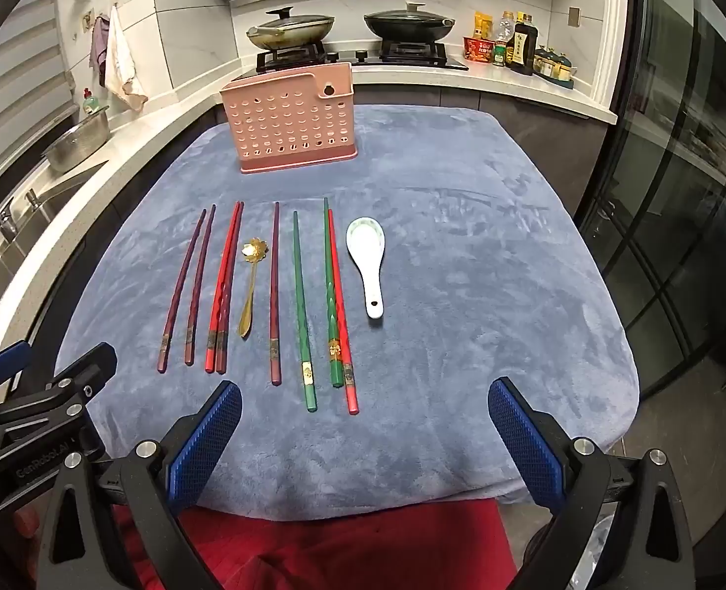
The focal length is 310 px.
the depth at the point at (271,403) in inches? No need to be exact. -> Estimated at 9 in.
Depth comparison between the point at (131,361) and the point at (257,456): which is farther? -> I think the point at (131,361).
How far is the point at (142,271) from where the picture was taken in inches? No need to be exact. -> It's 13 in away.
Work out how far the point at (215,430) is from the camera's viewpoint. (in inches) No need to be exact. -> Looks like 3 in.
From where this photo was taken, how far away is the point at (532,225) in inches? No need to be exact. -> Around 13 in.
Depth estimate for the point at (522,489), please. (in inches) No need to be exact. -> The depth is 7 in.
